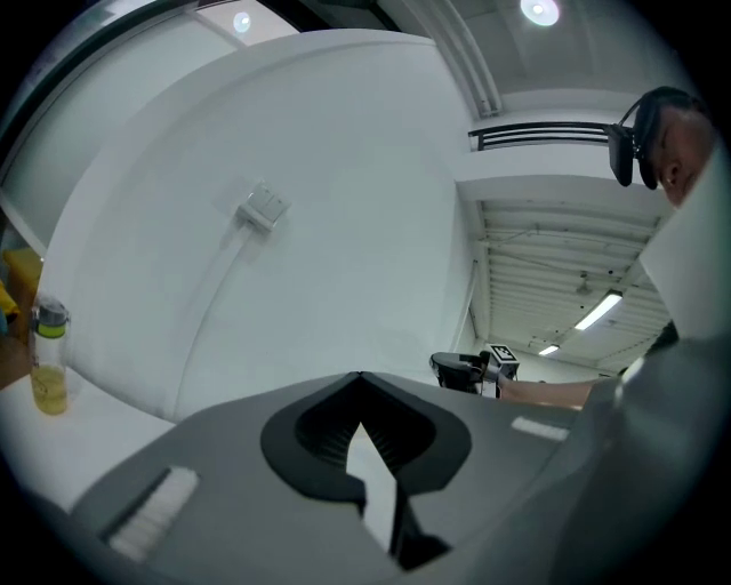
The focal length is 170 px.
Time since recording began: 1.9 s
### Tell me how far into the scene point (363, 299) sits, measured from the camera.
24.1 inches.

### From this vantage point, how far off is the little box at (264, 208)?
12.8 inches.

### depth of point (471, 345)
164.9 inches.

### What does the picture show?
A fisheye view past a dark gripper shows a white wall with an outlet box, a clear bottle on the left, and a person wearing a headset on the right.

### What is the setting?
It is an indoor space with white walls and ceiling lights.

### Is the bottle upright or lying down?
Upright.

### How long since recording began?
It has been 1.9 s since recording began.

